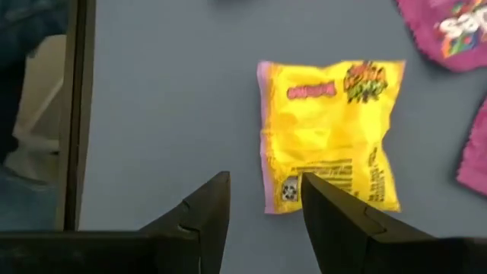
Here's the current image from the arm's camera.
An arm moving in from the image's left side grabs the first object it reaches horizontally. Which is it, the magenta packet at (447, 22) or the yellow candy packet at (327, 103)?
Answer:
the yellow candy packet
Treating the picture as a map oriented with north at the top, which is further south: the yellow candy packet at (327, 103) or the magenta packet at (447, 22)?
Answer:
the yellow candy packet
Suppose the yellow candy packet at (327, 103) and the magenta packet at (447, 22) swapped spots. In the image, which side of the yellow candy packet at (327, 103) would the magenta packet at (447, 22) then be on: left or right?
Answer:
left
